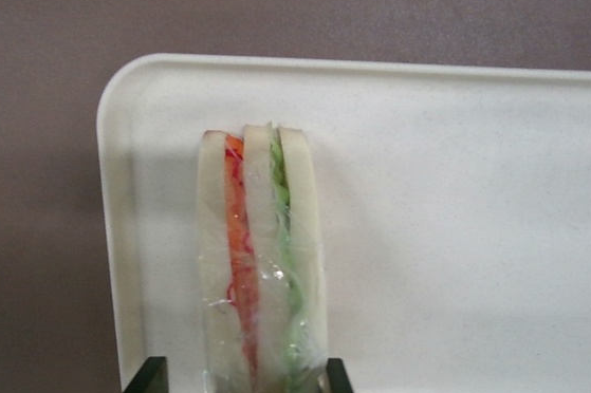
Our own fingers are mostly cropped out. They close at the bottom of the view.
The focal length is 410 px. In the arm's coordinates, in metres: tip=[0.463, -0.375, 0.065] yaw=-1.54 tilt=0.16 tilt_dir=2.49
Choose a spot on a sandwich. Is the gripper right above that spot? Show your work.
Sandwich: at (260, 332)
Where the gripper would land: (247, 374)
Gap right in the picture ~ 0.008 m
Gap up in the picture ~ 0.029 m
Picture right, in the arm's axes = (cos(yaw), sin(yaw)) = (cos(-1.54), sin(-1.54)) = (0.031, -1.000)
Picture up, in the arm's axes = (-sin(yaw), cos(yaw)) = (1.000, 0.031)
Move = gap right * picture right + gap up * picture up = 0.008 * (0.031, -1.000) + 0.029 * (1.000, 0.031) = (0.029, -0.007) m
Target = tip + move = (0.463, -0.375) + (0.029, -0.007) = (0.492, -0.382) m
Length of the move = sqrt(0.029**2 + (-0.007)**2) = 0.030 m
Lined up (within 0.02 m)? 0.030 >= 0.02, so no
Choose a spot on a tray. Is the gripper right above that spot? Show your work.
Tray: at (465, 247)
Where the gripper would land: (247, 374)
Gap right in the picture ~ 0.099 m
Gap up in the picture ~ 0.036 m
Picture right, in the arm's axes = (cos(yaw), sin(yaw)) = (cos(-1.54), sin(-1.54)) = (0.031, -1.000)
Picture up, in the arm's axes = (-sin(yaw), cos(yaw)) = (1.000, 0.031)
Move = gap right * picture right + gap up * picture up = 0.099 * (0.031, -1.000) + 0.036 * (1.000, 0.031) = (0.039, -0.098) m
Target = tip + move = (0.463, -0.375) + (0.039, -0.098) = (0.502, -0.473) m
Length of the move = sqrt(0.039**2 + (-0.098)**2) = 0.105 m
Lined up (within 0.02 m)? 0.105 >= 0.02, so no
